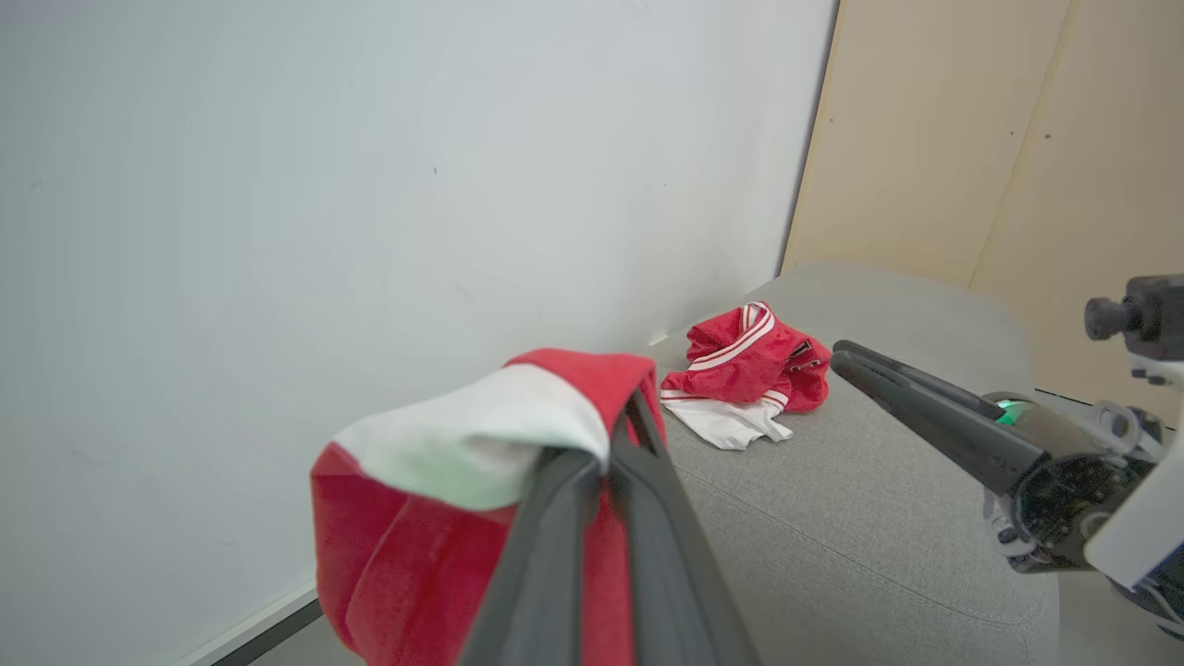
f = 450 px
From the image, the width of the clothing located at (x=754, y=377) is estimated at 6.5 inches.
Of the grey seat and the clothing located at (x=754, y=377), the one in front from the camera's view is the grey seat.
